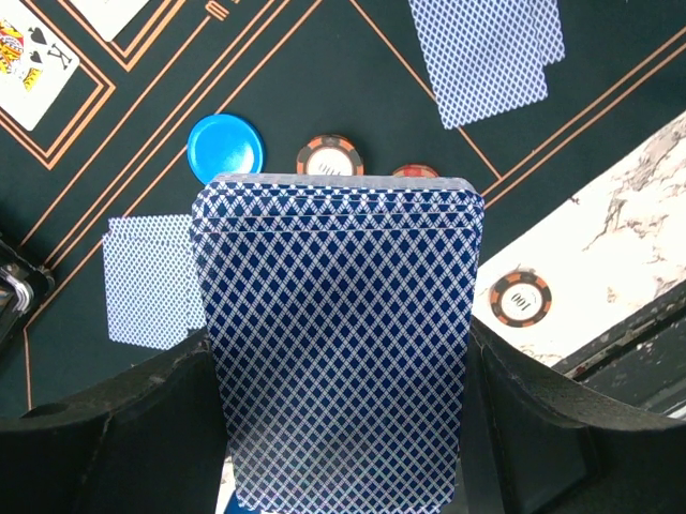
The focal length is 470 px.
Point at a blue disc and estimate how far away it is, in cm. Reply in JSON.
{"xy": [225, 141], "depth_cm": 29.3}
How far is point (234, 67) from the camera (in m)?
0.282
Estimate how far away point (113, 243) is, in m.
0.330
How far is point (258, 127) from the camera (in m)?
0.293
